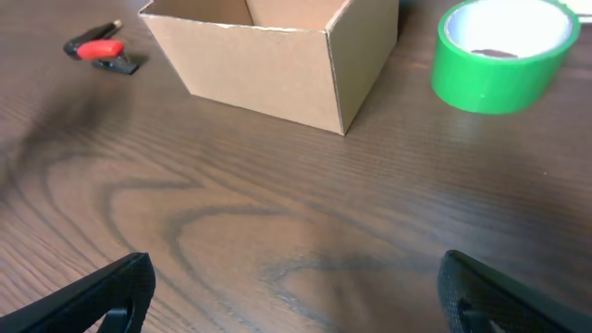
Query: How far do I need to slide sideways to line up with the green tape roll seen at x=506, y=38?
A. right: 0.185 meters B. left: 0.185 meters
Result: A. right: 0.185 meters
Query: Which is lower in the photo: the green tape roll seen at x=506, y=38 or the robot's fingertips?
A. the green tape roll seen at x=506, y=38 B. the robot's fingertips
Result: B. the robot's fingertips
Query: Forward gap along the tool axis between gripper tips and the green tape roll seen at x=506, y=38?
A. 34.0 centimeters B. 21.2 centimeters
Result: B. 21.2 centimeters
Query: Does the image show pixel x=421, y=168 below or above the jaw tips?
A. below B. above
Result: B. above
